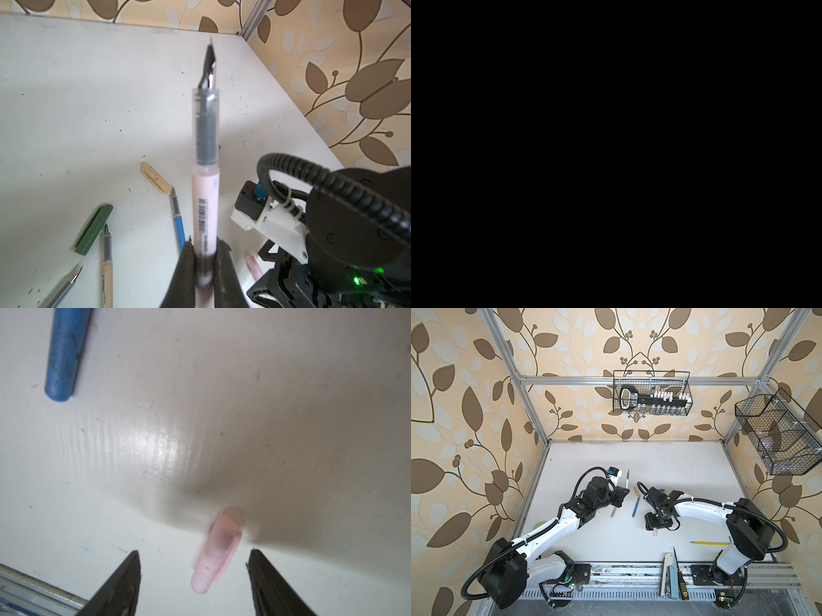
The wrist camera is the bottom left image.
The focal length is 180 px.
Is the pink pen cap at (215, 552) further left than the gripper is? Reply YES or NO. NO.
